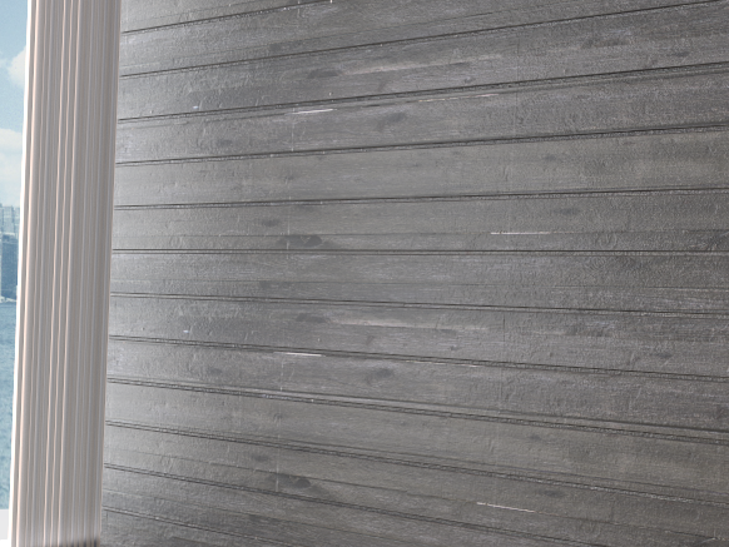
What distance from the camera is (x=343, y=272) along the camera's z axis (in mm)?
2779

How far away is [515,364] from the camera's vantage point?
252 cm

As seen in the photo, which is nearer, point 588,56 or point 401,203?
point 588,56

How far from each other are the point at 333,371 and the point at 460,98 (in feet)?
2.39

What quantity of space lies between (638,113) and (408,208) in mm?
574

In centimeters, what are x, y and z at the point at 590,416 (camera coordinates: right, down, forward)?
(48, 31, 241)

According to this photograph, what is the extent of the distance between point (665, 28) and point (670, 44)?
0.04 m

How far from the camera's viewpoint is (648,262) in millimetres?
2367

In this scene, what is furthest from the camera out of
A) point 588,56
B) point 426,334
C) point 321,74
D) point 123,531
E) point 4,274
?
point 4,274

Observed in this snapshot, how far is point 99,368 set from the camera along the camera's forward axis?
3.80 meters

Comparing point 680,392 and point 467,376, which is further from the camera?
point 467,376

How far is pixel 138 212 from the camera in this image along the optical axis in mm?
3173

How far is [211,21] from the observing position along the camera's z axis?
3.07m

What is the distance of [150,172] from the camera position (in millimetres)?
3156

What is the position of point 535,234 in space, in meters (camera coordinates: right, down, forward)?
(0.38, -0.08, 2.51)

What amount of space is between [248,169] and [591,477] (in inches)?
47.6

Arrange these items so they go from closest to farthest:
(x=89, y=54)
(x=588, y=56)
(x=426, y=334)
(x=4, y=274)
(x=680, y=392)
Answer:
(x=680, y=392)
(x=588, y=56)
(x=426, y=334)
(x=89, y=54)
(x=4, y=274)

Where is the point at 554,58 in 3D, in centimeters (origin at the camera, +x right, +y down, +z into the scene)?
(41, -47, 251)

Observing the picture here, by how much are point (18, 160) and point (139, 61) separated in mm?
29806

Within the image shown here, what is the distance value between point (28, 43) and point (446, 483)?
203 centimetres

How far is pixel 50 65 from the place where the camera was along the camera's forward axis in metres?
3.64

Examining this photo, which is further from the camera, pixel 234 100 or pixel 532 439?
pixel 234 100

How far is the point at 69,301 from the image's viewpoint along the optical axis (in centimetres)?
371
